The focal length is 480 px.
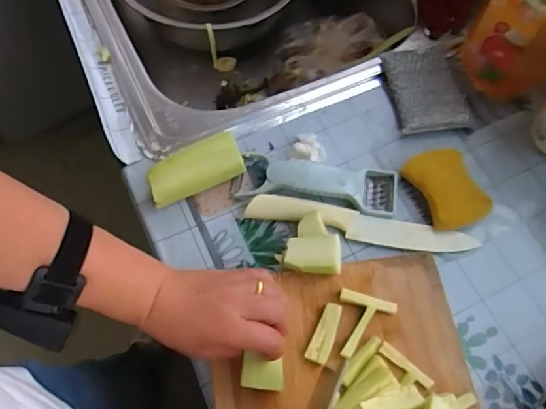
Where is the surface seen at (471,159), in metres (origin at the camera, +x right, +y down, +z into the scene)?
(0.239, -0.055, 0.568)

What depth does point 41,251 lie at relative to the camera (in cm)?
34.1

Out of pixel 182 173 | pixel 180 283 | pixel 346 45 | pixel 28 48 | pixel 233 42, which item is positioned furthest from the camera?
pixel 28 48

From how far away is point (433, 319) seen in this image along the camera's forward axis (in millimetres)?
463

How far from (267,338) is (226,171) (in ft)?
0.660

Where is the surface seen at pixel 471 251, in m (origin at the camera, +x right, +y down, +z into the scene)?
(0.215, 0.052, 0.514)

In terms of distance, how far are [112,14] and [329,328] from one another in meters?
0.511

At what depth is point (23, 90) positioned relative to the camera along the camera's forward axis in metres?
1.098

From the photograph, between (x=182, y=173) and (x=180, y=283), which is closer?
(x=180, y=283)

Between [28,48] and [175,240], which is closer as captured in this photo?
[175,240]

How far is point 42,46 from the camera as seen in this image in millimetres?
1044

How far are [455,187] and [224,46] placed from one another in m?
0.520

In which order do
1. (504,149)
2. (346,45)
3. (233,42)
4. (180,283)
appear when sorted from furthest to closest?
(233,42)
(346,45)
(504,149)
(180,283)

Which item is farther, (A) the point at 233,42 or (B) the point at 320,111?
(A) the point at 233,42

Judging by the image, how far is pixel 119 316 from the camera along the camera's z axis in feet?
1.272

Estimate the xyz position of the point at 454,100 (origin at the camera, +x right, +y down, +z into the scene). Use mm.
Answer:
(226, -130, 587)

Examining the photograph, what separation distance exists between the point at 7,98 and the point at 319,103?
33.10 inches

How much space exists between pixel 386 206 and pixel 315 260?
12.1cm

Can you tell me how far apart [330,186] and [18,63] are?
87.3cm

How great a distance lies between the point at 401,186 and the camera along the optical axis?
54.2 cm

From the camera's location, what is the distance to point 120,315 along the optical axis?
0.388m

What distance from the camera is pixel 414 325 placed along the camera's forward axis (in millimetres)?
462

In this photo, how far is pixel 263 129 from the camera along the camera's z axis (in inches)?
23.04
